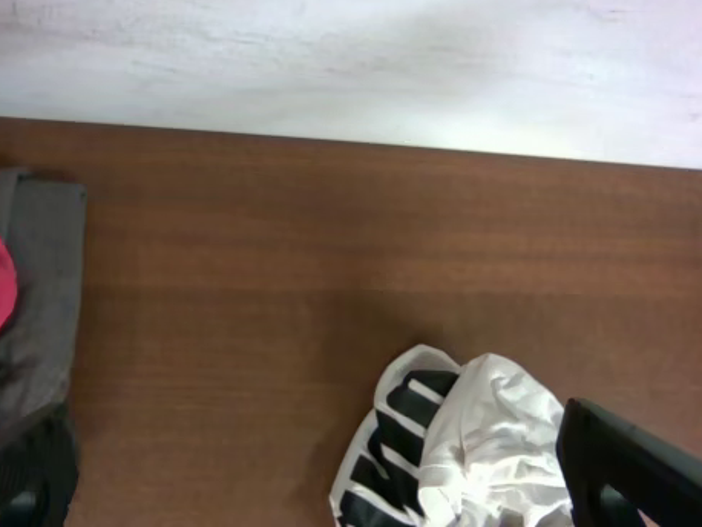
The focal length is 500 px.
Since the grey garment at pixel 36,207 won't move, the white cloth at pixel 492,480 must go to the left in the image to meet it.
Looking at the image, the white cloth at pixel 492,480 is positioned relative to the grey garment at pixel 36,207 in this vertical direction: down.
